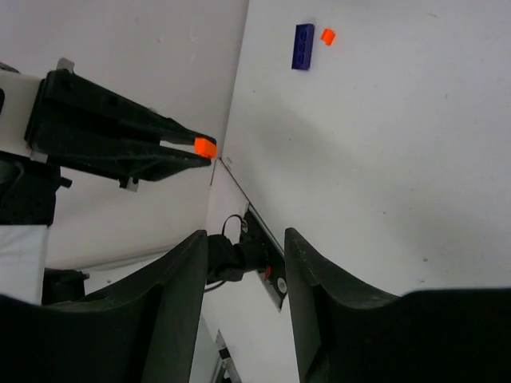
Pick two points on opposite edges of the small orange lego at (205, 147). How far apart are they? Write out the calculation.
Actual size ≈ 1.8 cm
Opposite edges: (194, 145), (217, 151)
Size in pixels = √((217 − 194)² + (151 − 145)²) = 24 px
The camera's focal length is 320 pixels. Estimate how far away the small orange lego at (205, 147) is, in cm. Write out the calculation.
Distance = focal length × actual size / size in pixels = 320 × 1.8 / 24 = 24.0 cm
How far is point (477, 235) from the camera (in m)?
0.294
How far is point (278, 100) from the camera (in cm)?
55.8
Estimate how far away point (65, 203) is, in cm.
71.4
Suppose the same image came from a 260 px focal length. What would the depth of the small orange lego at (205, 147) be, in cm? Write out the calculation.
Distance = focal length × actual size / size in pixels = 260 × 1.8 / 24 = 19.5 cm
